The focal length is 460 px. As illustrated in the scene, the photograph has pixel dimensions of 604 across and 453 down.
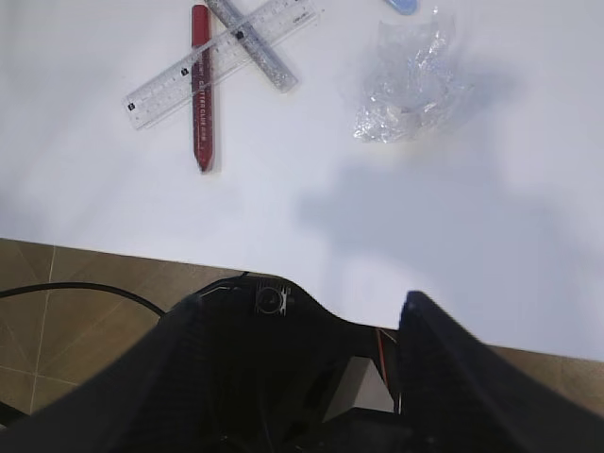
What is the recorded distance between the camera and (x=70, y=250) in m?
1.27

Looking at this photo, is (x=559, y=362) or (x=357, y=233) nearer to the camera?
(x=357, y=233)

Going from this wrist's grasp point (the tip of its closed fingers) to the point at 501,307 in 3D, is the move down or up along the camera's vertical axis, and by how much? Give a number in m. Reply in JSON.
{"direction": "down", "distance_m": 0.038}

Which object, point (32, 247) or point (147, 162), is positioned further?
point (32, 247)

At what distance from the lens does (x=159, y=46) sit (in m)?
0.38

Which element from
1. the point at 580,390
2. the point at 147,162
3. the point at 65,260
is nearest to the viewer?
the point at 147,162

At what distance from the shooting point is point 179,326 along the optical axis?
97mm

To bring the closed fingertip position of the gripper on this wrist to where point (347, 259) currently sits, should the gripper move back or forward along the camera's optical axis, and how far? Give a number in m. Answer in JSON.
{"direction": "forward", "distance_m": 0.203}

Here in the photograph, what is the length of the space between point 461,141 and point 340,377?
1.899 feet

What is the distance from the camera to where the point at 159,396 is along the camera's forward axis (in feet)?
0.27

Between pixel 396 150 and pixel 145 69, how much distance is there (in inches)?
8.35

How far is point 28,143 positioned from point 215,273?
0.79 meters

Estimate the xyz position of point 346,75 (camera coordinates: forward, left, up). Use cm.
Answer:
(33.6, -3.1, 9.6)

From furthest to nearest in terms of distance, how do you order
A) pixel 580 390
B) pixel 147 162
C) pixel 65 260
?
pixel 65 260 → pixel 580 390 → pixel 147 162

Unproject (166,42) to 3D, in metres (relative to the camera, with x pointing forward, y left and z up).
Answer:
(0.373, 0.110, 0.133)

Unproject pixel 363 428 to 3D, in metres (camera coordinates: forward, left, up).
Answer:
(0.273, -0.035, -0.129)

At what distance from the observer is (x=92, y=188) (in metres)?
0.38

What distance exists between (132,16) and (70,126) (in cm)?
10.5

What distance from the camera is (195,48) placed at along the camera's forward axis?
35.8 cm

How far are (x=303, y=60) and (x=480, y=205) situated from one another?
0.537 feet

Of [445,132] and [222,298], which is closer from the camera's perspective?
[445,132]

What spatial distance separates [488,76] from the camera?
0.31 metres

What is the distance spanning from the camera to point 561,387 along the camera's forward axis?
0.92 m

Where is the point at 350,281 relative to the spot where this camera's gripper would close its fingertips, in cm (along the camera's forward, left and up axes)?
(20.1, -3.4, -2.5)

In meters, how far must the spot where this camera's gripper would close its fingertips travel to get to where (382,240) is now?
0.21

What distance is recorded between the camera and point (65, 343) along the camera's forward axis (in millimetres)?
1254

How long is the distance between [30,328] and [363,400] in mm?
997
